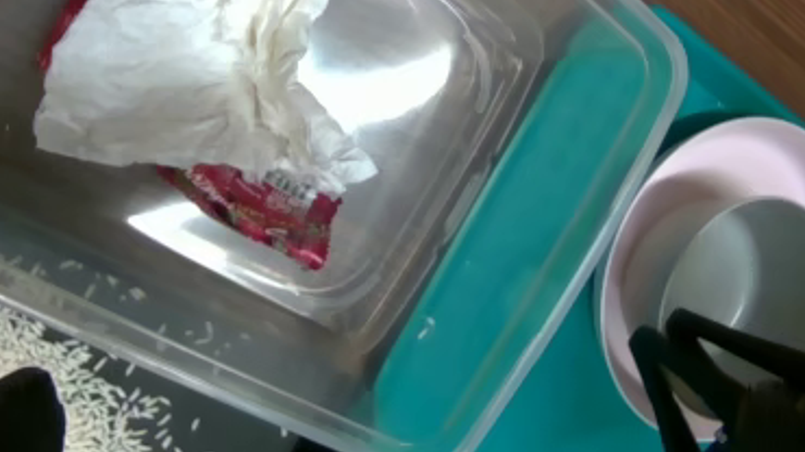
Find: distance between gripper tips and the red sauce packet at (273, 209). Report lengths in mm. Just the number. 192
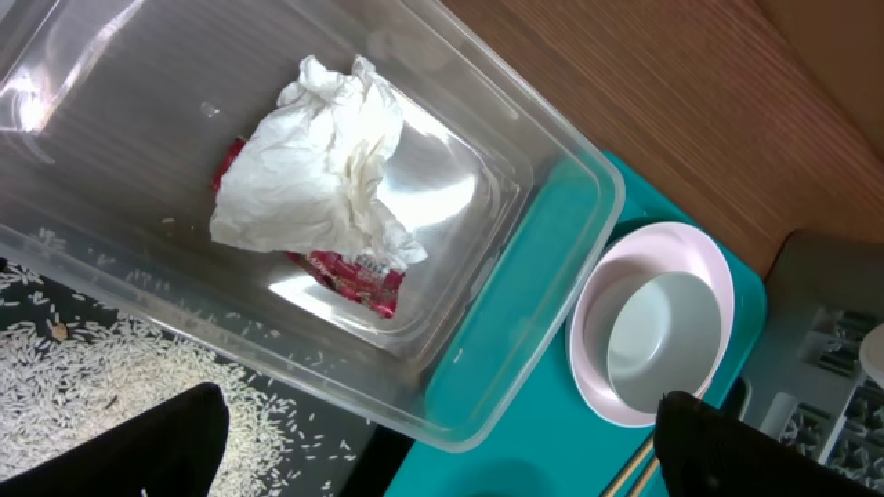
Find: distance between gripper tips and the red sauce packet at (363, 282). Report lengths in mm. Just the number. 193
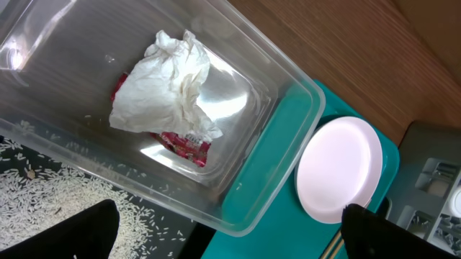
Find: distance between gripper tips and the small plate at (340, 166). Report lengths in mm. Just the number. 376
